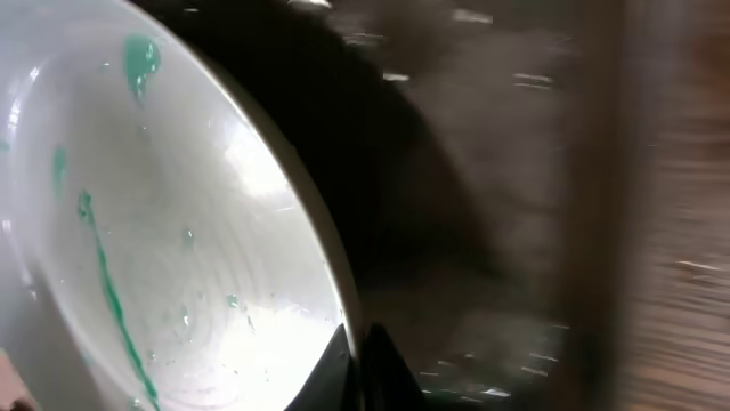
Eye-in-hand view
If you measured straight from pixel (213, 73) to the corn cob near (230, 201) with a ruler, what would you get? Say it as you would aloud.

not in frame

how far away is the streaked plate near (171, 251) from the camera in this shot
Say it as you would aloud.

one hundred twenty millimetres

